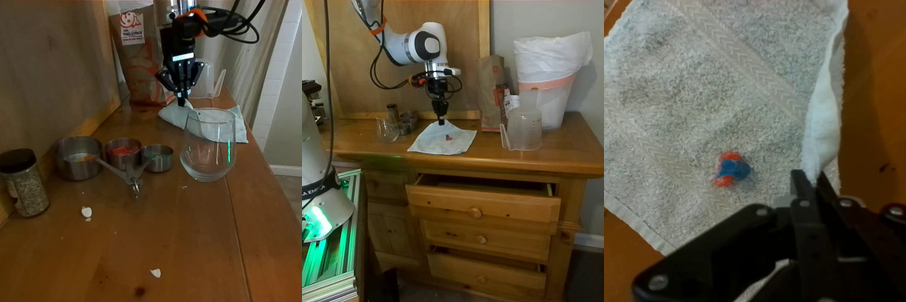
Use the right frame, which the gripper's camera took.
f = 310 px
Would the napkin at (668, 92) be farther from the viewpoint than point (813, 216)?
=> yes
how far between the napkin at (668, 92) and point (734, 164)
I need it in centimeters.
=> It's about 7.0 cm.
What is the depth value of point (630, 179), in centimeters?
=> It's 24.0 cm away.
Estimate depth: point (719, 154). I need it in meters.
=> Somewhere near 0.227 m.
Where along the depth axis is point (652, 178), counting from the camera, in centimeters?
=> 23.8 cm, roughly.
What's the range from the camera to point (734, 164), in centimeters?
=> Looks like 21.6 cm.
